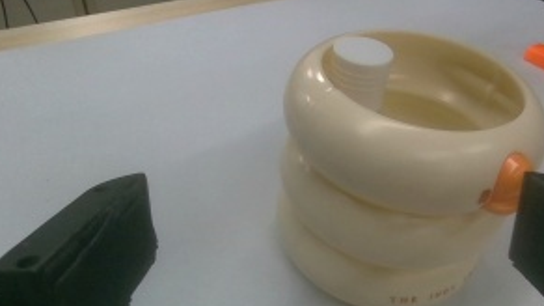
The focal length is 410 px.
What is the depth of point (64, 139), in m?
0.264
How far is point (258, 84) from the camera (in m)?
0.331
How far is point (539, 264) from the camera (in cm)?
8.9
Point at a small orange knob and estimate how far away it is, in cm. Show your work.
Position in the image: (502, 200)
Opposite edges: (497, 212), (524, 157)
Size in the image = √((524 - 497)² + (212 - 157)²) = 61 px
Real size ≈ 2.0 cm
Distance from the camera = focal length · real size / size in the image = 410 · 2.0 / 61 = 13.4 cm
